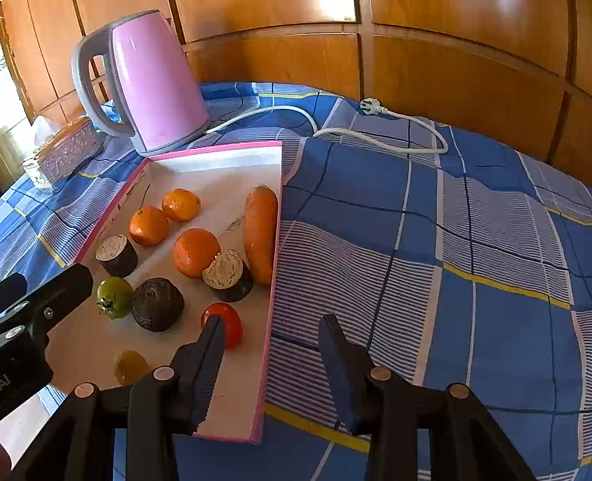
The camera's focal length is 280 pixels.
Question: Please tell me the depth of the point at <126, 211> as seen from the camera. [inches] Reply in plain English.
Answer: From where the picture was taken, the point at <126, 211> is about 10.6 inches away.

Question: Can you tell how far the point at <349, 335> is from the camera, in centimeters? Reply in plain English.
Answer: Relative to the camera, the point at <349, 335> sits at a depth of 17.6 centimeters.

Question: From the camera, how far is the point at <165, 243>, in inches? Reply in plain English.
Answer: From the lens, the point at <165, 243> is about 9.5 inches away.

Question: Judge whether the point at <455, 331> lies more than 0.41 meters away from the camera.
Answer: nope

